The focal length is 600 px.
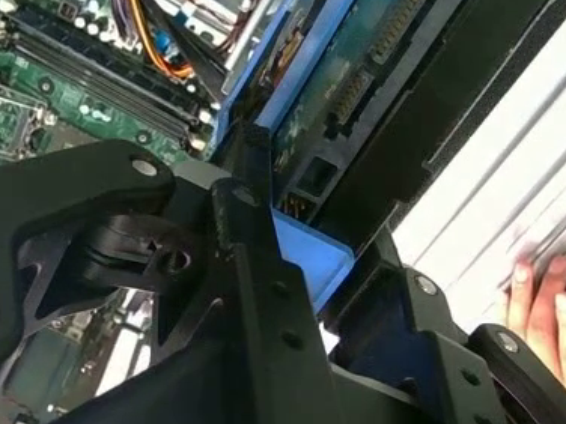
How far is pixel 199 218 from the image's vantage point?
116 millimetres

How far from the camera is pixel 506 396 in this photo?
11.1 cm

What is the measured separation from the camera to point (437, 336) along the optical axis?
0.326 feet

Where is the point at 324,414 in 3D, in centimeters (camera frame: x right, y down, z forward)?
(0.5, 2.4, 7.1)

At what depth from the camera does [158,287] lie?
10.8 cm

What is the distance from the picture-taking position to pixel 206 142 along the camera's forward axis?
410 millimetres

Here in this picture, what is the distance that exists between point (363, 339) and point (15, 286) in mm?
75

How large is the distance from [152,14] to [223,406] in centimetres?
30.4

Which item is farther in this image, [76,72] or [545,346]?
[545,346]

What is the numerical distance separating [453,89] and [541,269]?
0.420 m

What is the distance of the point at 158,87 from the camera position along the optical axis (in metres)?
0.399

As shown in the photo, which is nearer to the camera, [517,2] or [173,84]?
[517,2]

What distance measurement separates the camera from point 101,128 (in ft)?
1.391

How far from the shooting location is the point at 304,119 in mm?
139

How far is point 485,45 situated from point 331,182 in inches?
1.61

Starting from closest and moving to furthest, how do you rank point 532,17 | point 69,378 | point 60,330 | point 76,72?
point 532,17
point 76,72
point 69,378
point 60,330

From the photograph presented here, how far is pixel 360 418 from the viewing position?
8.2 centimetres

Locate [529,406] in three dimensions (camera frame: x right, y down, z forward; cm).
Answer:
(4.4, 3.5, 10.7)

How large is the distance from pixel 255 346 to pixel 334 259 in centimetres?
5.2

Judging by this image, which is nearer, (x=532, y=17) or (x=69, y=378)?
(x=532, y=17)

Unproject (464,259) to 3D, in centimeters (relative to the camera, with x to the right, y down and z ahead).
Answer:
(14.8, 3.9, 49.4)

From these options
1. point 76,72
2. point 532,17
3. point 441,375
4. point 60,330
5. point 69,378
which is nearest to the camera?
point 441,375
